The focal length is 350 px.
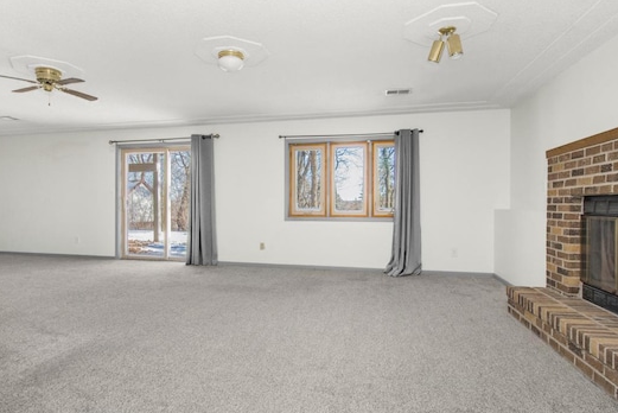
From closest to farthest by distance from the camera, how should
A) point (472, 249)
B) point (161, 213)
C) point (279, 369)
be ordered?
point (279, 369) → point (472, 249) → point (161, 213)

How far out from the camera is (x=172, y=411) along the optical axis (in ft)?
5.00

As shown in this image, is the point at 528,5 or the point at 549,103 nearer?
the point at 528,5

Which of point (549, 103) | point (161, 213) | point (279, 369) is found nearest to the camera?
point (279, 369)

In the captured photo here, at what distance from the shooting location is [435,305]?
336 centimetres

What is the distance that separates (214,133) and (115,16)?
3157mm

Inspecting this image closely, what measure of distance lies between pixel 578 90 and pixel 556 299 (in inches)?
72.3

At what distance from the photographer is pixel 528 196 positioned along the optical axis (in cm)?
418

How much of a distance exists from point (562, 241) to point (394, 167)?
2348 millimetres

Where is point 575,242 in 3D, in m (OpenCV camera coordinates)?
(2.19, 0.31, 3.05)

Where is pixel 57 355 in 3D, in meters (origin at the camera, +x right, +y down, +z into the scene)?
(-1.57, 0.93, 2.07)

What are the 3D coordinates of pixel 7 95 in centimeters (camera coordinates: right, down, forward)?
(-371, -136, 415)

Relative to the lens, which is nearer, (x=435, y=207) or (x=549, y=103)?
(x=549, y=103)

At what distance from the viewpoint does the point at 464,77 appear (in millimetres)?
3805

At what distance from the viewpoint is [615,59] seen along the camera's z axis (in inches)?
110

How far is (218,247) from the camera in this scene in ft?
18.2

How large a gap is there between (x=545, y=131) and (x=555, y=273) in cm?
153

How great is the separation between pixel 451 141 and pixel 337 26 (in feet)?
9.49

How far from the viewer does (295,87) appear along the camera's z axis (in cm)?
402

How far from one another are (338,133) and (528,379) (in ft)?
12.9

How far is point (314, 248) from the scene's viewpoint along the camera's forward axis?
5.30 metres

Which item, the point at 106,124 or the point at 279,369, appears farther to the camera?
the point at 106,124

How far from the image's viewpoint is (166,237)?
227 inches
